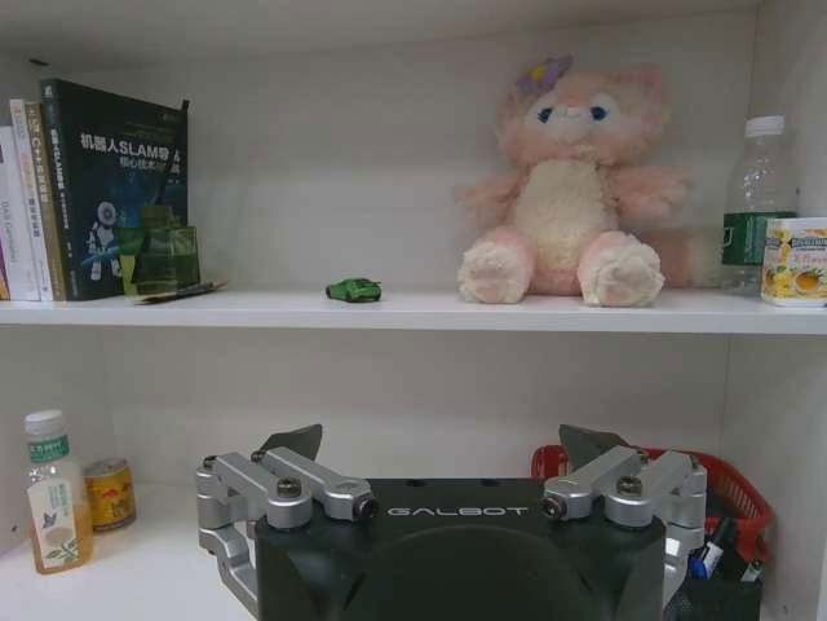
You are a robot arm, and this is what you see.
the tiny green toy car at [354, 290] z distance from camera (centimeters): 54.5
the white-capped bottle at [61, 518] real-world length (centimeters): 20.9
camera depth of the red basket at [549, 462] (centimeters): 71.2
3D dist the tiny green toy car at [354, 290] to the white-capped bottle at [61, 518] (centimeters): 48.9
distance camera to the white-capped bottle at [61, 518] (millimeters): 641
